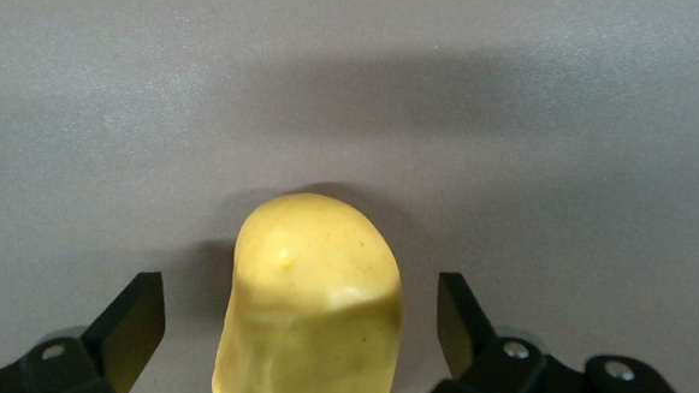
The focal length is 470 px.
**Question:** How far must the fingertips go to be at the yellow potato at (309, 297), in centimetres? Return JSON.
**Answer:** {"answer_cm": 3.6}

